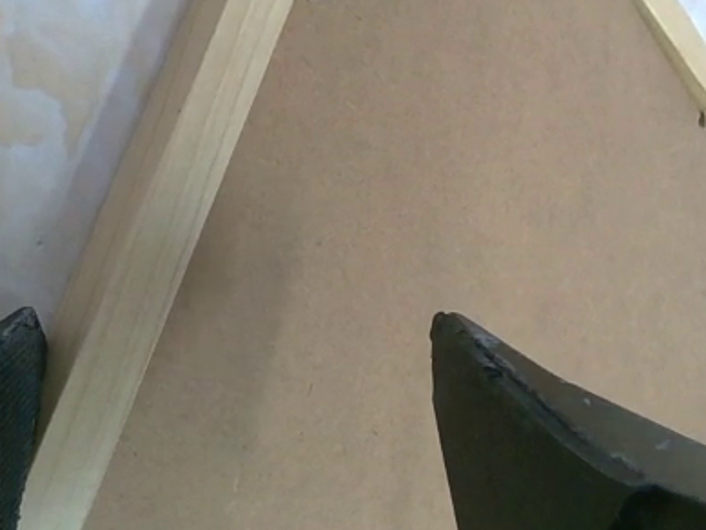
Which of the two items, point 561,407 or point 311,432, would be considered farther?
point 311,432

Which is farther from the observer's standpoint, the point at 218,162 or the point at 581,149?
the point at 581,149

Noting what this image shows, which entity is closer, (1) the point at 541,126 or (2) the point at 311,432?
(2) the point at 311,432

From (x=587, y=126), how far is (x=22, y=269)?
20.4 cm

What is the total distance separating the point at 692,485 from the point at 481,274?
168mm

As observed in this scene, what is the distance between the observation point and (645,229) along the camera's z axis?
317 millimetres

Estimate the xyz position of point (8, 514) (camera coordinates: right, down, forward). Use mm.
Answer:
(-53, 39, 116)

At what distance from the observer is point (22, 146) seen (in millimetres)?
140

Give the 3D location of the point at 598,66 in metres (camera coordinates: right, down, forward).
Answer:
(0.084, -0.069, 0.284)

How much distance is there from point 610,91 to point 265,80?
16.0 centimetres

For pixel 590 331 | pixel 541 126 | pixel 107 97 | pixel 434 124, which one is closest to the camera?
pixel 107 97

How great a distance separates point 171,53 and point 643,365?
0.773ft

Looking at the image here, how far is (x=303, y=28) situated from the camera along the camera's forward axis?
18.4 cm

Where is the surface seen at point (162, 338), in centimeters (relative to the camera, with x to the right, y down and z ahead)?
(-4.1, 1.6, 16.3)

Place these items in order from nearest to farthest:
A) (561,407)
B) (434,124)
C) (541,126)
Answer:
(561,407) < (434,124) < (541,126)

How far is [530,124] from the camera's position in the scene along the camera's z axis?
0.257 meters

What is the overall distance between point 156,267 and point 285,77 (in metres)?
0.057

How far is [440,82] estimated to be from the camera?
0.223 m

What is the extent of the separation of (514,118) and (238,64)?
0.365ft

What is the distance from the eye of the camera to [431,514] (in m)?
0.235

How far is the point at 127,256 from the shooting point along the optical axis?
0.497 ft

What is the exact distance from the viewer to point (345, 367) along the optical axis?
8.08 inches

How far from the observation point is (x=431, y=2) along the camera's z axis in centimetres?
21.7
